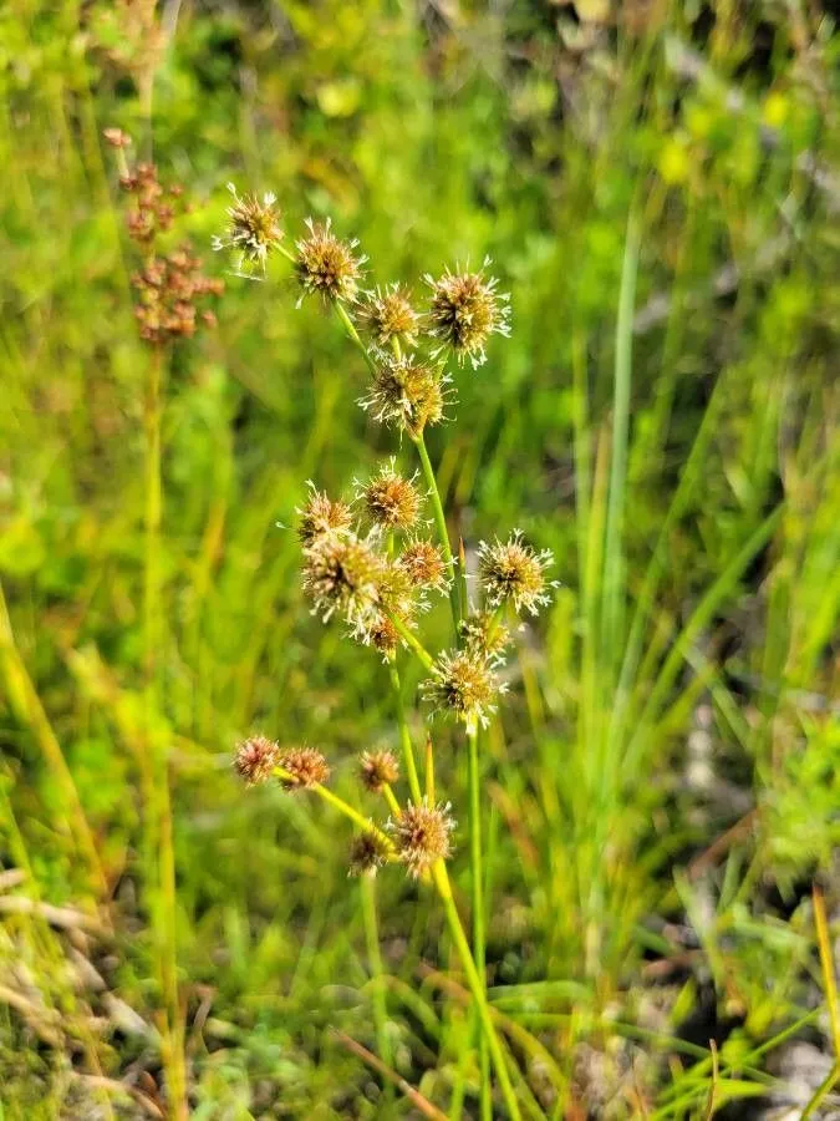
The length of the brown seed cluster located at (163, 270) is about 1.2 inches.
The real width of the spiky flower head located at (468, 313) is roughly 0.4 inches.
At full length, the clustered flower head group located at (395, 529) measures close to 3.0 inches.
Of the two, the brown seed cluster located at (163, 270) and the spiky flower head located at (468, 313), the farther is the brown seed cluster.
